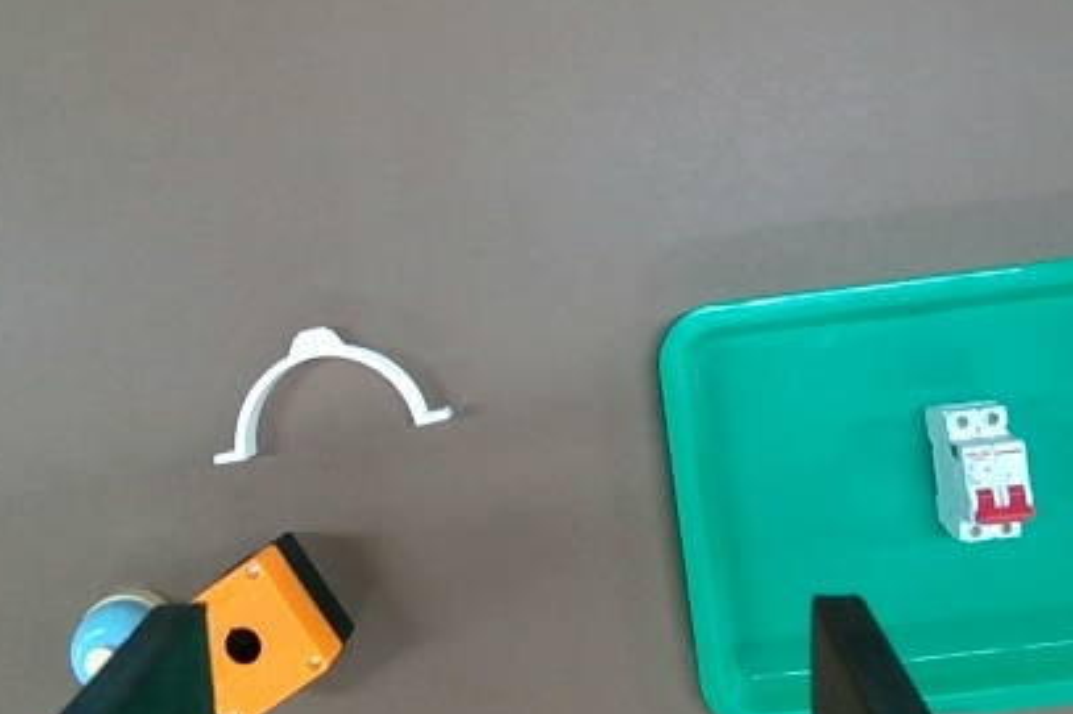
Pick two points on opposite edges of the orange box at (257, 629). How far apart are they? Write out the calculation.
Real span ≈ 7.9 cm
Opposite edges: (223, 578), (299, 692)
Apparent span = √((299 - 223)² + (692 - 578)²) = 137 px
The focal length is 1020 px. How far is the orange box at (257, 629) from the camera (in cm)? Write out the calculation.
Distance = focal length × real span / apparent span = 1020 × 7.9 / 137 = 58.8 cm
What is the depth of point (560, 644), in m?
0.645
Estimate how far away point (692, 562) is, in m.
0.615
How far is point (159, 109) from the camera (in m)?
0.660
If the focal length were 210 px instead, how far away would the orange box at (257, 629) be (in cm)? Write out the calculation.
Distance = focal length × real span / apparent span = 210 × 7.9 / 137 = 12.1 cm
